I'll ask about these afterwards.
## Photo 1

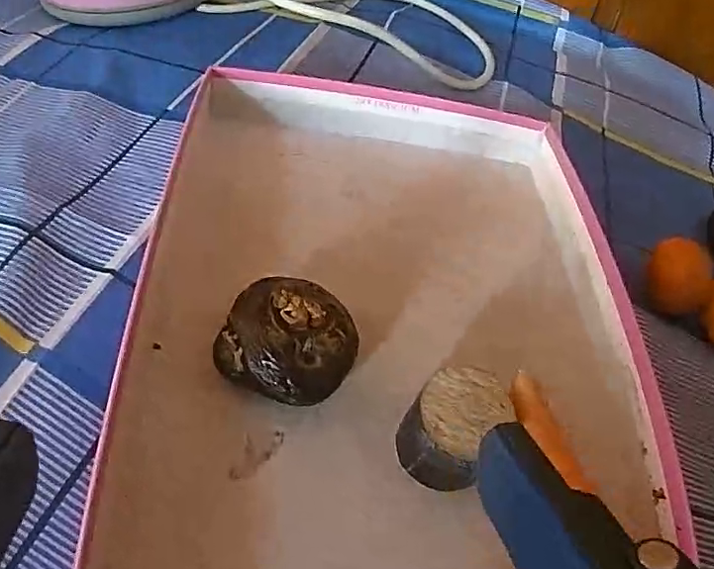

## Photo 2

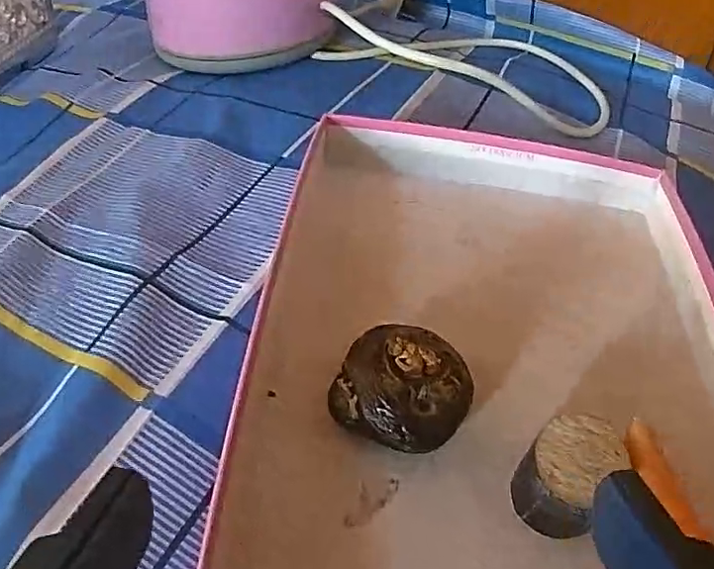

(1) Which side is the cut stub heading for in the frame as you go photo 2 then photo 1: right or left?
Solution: Left
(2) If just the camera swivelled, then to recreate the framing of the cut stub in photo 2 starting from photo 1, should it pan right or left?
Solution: Left
